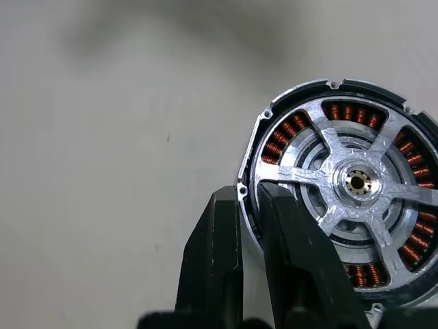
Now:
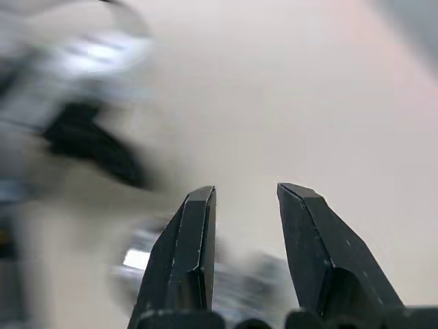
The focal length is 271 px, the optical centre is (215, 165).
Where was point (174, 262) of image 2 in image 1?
on the gripper
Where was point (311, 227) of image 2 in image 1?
on the gripper
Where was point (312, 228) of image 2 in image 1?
on the gripper
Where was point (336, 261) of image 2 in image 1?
on the gripper
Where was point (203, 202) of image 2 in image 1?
on the gripper
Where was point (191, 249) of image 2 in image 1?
on the gripper
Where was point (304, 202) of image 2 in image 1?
on the gripper
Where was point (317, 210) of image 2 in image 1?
on the gripper
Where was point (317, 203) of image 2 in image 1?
on the gripper
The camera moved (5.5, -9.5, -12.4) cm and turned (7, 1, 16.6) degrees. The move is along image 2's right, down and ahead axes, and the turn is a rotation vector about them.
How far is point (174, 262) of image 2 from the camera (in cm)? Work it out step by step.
Match in image 1: it moves with the camera, so can't triangulate
Estimated depth ≈ 6.3 cm
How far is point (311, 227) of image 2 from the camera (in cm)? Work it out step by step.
Match in image 1: it moves with the camera, so can't triangulate
Estimated depth ≈ 7.1 cm
